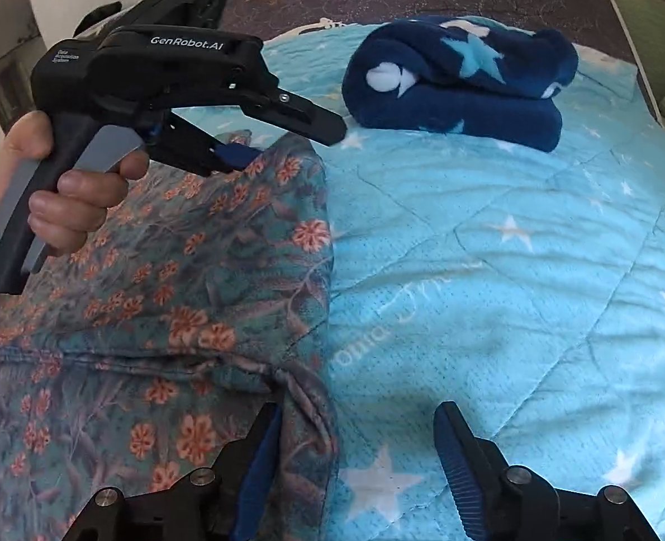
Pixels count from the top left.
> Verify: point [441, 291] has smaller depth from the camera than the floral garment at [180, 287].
yes
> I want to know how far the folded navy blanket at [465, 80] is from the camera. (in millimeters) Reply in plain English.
From the viewpoint of this photo, the folded navy blanket at [465, 80] is 236mm away.
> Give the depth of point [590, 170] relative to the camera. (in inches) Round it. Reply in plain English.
From the lens, point [590, 170] is about 10in away.
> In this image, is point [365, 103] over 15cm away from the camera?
yes
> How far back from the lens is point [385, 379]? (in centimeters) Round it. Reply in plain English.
In camera coordinates, point [385, 379] has a depth of 13cm.
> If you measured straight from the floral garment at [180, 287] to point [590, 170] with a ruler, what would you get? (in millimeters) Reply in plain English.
The direct distance between the floral garment at [180, 287] and point [590, 170] works out to 349mm.
